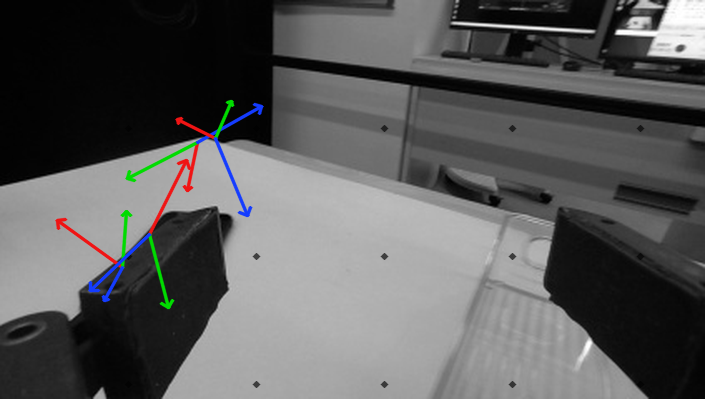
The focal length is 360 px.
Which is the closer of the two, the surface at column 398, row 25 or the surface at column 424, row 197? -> The surface at column 424, row 197.
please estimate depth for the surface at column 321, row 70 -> Approx. 4.3 feet.
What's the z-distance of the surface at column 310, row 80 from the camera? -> Approx. 5.7 feet.
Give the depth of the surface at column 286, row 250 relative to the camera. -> Approx. 1.2 feet.
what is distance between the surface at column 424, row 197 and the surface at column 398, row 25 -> Approx. 3.6 feet.
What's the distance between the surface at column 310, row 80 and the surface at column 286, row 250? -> Approx. 4.9 feet.
